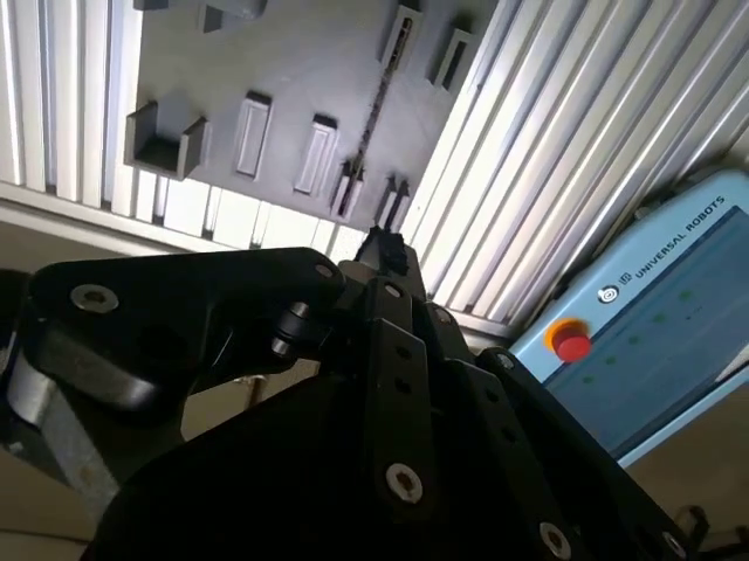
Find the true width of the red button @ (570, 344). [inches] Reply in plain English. The real-world width of the red button @ (570, 344) is close to 1.1 inches.
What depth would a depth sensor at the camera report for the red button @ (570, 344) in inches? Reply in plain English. The distance from the camera to the red button @ (570, 344) comes out to 14.8 inches.
